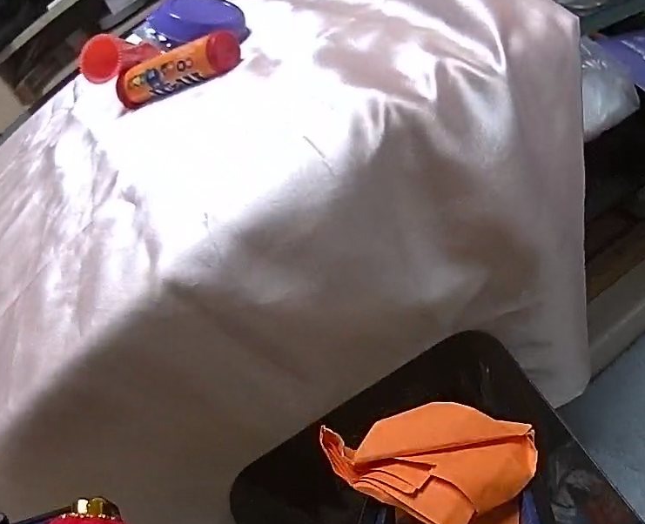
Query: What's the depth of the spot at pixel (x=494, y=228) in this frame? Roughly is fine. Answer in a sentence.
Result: The estimated depth of the spot at pixel (x=494, y=228) from the camera is 25 centimeters.
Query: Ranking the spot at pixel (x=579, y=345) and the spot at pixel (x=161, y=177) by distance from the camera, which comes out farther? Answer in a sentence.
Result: Comparing the spot at pixel (x=579, y=345) with the spot at pixel (x=161, y=177), the object at greater depth is the spot at pixel (x=579, y=345).
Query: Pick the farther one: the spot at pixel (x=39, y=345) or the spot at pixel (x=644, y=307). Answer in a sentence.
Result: Comparing how far the spot at pixel (x=39, y=345) and the spot at pixel (x=644, y=307) are from the camera, the farther is the spot at pixel (x=644, y=307).
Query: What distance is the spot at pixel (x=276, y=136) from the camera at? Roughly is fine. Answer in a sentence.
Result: The distance between the camera and the spot at pixel (x=276, y=136) comes out to 24 centimeters.
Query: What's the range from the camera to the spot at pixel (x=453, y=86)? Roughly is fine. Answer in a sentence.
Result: The distance between the lens and the spot at pixel (x=453, y=86) is 22 centimeters.
